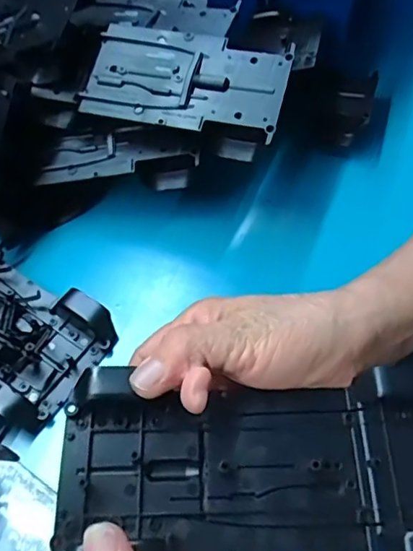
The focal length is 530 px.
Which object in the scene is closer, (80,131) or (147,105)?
(147,105)

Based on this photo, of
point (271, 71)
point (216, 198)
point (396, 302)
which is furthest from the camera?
point (216, 198)

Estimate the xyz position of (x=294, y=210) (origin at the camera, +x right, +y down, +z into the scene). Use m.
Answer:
(0.075, -0.055, 0.443)

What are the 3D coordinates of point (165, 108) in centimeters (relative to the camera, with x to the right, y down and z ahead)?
(-2.6, -10.6, 33.1)

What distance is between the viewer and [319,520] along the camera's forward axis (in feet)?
0.754

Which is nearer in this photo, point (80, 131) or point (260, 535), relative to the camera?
point (260, 535)

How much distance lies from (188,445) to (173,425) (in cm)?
1.1

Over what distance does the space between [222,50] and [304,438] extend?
9.44 inches

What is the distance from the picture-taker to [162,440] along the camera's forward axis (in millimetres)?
239

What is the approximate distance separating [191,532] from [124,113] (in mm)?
244

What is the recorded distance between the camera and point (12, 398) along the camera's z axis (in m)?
0.287

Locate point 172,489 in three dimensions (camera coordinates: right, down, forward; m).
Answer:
(-0.014, 0.091, 0.231)

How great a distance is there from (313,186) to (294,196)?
0.057 feet

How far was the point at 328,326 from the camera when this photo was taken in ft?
0.786

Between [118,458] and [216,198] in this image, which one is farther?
[216,198]

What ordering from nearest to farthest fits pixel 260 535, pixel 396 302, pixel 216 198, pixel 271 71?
pixel 260 535 < pixel 396 302 < pixel 271 71 < pixel 216 198

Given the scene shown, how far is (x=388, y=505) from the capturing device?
22.9cm

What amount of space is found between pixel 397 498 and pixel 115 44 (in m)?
0.312

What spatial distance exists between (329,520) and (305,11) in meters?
0.357

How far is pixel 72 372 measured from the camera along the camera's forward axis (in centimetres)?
32.1

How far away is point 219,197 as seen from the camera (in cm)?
39.9

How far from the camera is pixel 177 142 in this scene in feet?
1.146

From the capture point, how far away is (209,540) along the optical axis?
0.223 metres
